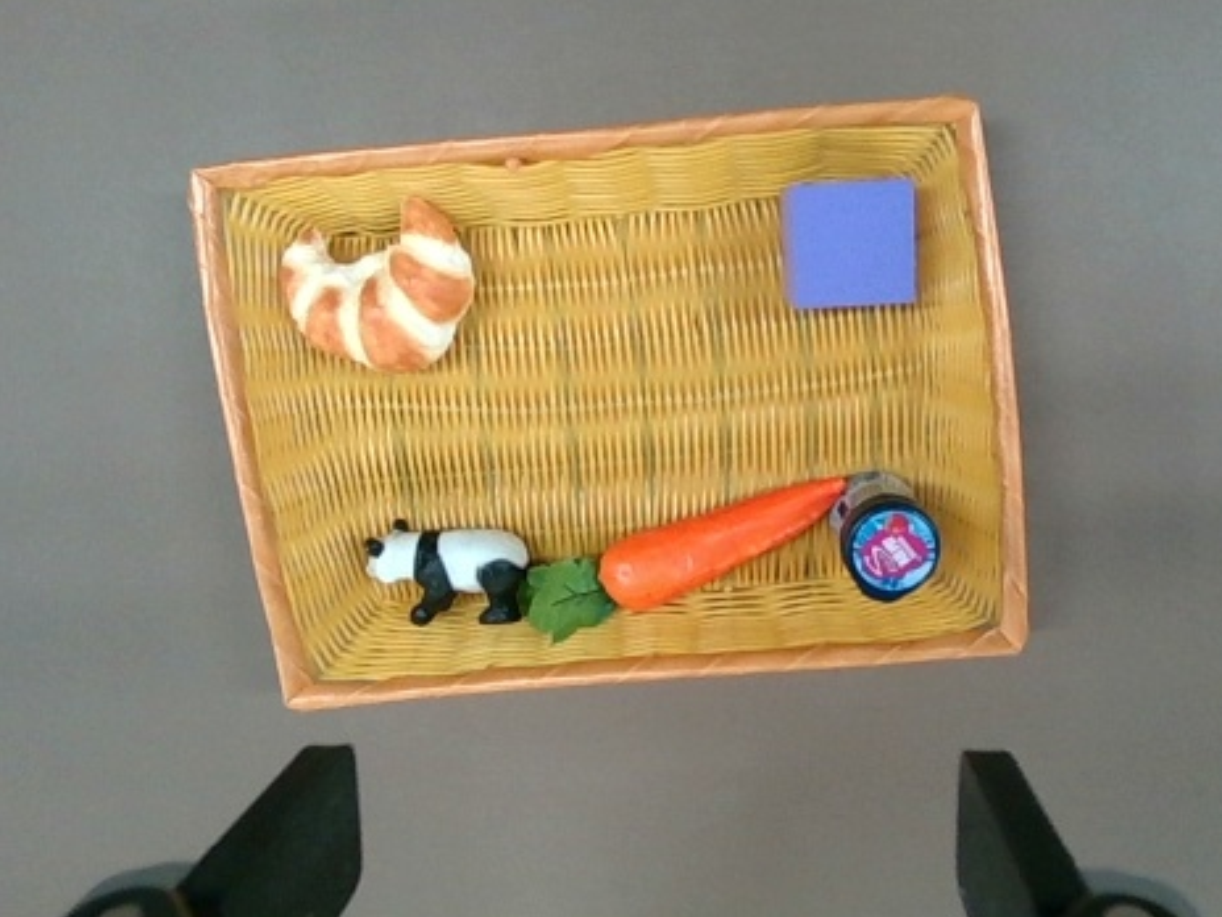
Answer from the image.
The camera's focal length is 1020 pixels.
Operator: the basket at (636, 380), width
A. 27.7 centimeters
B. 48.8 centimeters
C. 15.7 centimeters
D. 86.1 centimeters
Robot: A
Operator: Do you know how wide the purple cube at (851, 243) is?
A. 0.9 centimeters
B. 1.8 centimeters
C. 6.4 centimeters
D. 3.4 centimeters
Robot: C
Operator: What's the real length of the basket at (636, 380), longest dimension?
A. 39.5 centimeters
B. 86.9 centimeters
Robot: A
